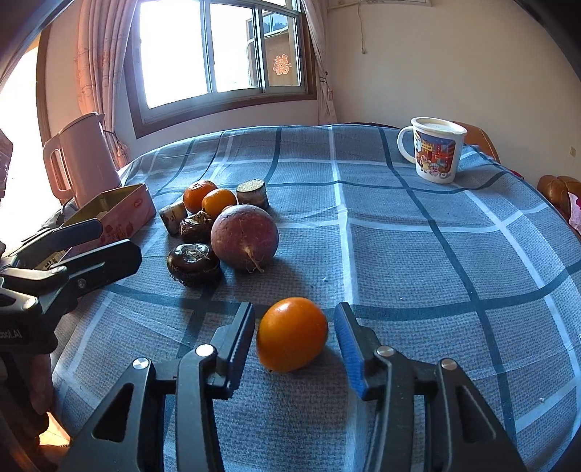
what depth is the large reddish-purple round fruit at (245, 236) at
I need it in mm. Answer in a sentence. The camera is 149 mm from the large reddish-purple round fruit at (245, 236).
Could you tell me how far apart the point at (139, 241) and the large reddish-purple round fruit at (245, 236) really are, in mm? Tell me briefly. Roughly 168 mm.
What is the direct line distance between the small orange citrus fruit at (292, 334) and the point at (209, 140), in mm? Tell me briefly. About 478 mm, straight-line.
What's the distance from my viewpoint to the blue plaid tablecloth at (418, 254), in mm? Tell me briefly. Roughly 176 mm from the viewpoint.
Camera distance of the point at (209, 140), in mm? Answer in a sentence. That's 432 mm.
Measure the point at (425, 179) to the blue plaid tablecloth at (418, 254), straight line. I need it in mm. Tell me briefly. About 216 mm, straight-line.
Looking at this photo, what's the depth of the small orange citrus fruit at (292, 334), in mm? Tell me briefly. 97 mm or so.
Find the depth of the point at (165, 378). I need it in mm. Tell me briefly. About 61 mm from the camera.
